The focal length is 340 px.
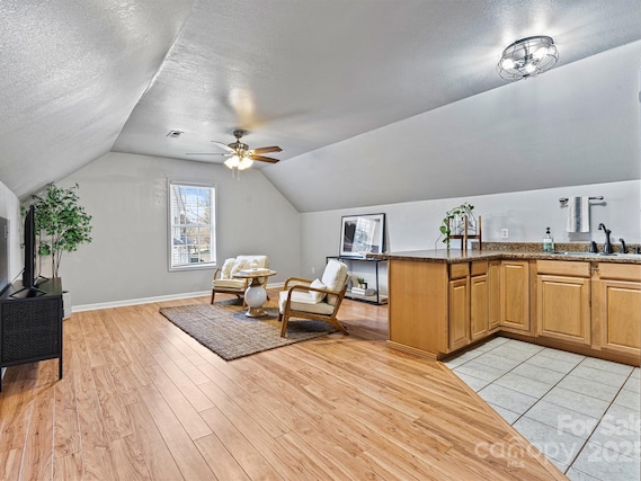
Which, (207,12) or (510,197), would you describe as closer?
(207,12)

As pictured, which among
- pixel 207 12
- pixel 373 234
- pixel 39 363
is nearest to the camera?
pixel 207 12

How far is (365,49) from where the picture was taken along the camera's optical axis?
2577mm

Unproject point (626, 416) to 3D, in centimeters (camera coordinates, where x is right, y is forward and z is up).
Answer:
(198, 223, -114)

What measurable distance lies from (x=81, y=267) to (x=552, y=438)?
6086mm

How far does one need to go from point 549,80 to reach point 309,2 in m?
2.40

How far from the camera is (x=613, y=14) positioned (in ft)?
7.28

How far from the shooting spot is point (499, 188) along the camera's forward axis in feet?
14.7

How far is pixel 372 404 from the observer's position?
235 cm

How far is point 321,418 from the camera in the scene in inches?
86.1

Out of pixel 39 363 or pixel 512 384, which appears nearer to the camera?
pixel 512 384

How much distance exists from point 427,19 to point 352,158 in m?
3.17

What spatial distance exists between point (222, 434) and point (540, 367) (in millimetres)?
2722

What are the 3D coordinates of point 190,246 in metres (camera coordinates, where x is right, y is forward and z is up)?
(-2.48, 6.39, -0.11)

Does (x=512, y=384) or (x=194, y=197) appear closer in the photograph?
(x=512, y=384)

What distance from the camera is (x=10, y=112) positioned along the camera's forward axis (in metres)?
1.73

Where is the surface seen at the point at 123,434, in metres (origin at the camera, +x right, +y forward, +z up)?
(-1.19, 2.02, -1.17)

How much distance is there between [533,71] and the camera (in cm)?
276

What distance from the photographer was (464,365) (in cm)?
306

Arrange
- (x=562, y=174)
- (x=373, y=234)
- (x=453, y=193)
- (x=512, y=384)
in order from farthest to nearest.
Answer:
1. (x=373, y=234)
2. (x=453, y=193)
3. (x=562, y=174)
4. (x=512, y=384)

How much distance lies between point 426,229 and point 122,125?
4471 mm

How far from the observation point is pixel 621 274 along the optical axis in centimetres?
301

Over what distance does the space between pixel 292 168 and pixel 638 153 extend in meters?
4.82
